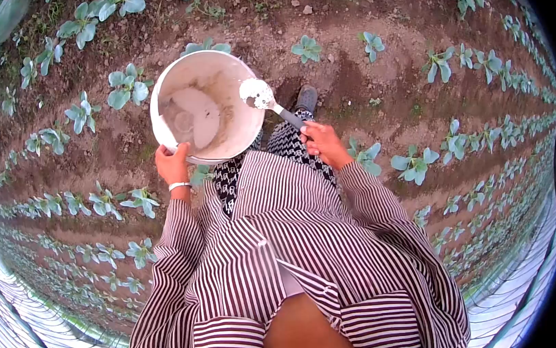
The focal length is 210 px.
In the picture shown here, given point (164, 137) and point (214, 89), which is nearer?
point (164, 137)

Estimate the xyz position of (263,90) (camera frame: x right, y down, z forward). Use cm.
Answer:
(-3.4, -21.7, 51.3)

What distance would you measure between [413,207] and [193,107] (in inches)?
68.41

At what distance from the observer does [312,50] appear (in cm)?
86.0

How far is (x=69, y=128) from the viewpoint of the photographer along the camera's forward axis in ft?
2.96

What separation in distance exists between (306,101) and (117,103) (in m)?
0.99

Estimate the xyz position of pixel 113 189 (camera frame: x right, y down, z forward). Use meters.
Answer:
(-1.218, 0.134, 1.208)

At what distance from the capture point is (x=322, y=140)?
17.76 inches

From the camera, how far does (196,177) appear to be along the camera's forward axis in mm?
1198

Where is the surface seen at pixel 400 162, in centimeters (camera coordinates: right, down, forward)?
(78.6, -6.2, 117.5)

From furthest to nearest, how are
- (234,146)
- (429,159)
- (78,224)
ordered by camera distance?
(78,224) → (429,159) → (234,146)

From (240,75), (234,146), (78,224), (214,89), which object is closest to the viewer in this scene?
(240,75)

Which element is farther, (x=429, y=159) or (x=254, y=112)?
(x=429, y=159)

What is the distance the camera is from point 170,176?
1.325 ft

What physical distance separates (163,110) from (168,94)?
6.6 centimetres

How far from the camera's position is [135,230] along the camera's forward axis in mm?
1475

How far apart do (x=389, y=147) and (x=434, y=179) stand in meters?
0.70

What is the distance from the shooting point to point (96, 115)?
0.93 meters

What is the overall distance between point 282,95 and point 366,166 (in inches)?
25.29

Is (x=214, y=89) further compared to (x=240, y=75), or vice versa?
(x=214, y=89)

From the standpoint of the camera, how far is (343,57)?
0.96 metres

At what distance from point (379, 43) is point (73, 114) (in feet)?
5.89

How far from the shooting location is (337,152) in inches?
17.61
